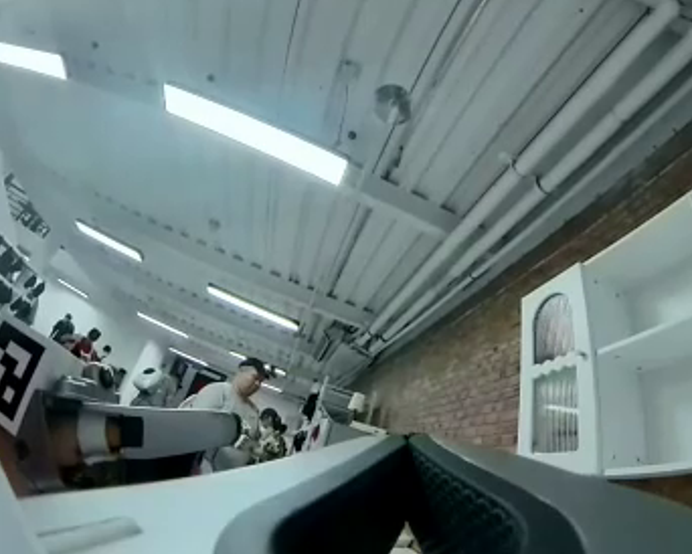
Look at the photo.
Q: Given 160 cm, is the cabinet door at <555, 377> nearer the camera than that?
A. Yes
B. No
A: A
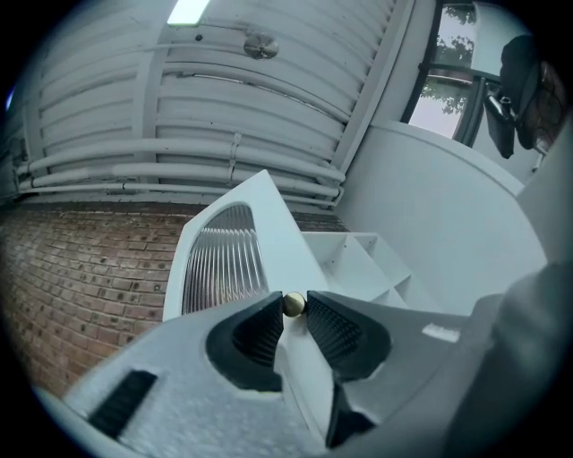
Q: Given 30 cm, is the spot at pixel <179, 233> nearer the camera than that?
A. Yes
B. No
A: B
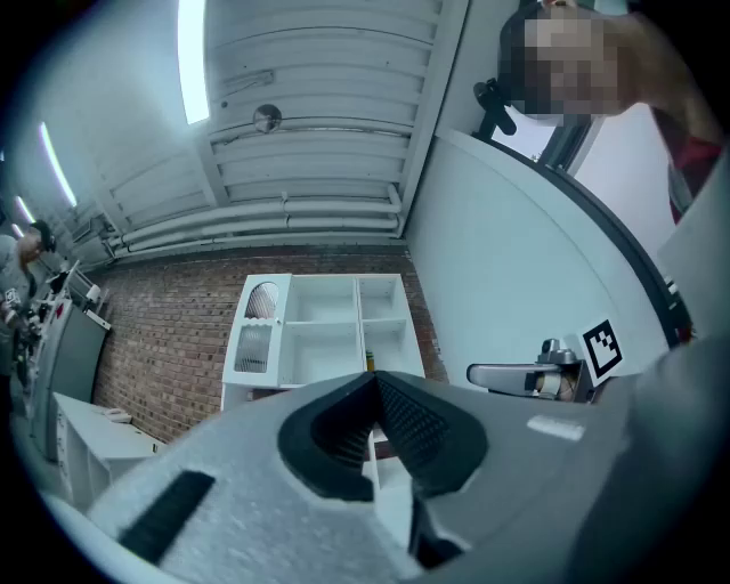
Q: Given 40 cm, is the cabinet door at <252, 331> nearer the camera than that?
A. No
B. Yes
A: A
